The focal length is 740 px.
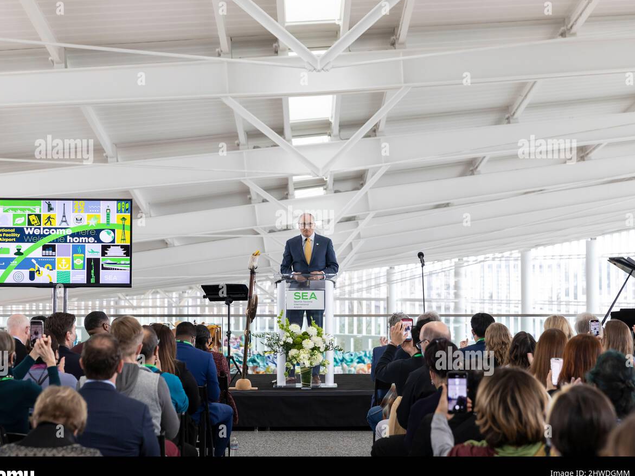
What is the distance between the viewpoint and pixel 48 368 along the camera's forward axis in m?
3.72

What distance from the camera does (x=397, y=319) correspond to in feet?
17.8

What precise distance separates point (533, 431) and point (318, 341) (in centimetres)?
443

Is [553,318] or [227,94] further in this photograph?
[227,94]

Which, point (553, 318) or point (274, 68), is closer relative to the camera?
point (553, 318)

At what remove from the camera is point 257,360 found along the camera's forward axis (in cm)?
1393

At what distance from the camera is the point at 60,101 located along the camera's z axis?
25.0 feet

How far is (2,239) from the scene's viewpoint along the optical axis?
7291 millimetres

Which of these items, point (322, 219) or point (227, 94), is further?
point (322, 219)

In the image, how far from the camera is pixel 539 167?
13.8 metres

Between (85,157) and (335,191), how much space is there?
559cm

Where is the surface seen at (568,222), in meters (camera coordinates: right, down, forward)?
(7.11, -0.45, 21.13)

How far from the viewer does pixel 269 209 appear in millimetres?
13907

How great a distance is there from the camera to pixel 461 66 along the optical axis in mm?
8048

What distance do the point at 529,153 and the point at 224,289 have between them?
6406 millimetres

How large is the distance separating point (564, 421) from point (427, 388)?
165cm

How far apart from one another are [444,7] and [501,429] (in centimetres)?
626

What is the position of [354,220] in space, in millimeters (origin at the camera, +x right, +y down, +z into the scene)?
(869, -397, 17210)

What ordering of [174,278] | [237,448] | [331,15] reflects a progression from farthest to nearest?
[174,278] → [331,15] → [237,448]

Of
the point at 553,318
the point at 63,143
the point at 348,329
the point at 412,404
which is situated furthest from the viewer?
the point at 348,329

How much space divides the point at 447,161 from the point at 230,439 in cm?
831

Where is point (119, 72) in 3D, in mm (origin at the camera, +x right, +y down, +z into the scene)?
(-2080, -1730, 7729)

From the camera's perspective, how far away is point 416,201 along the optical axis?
13.6m
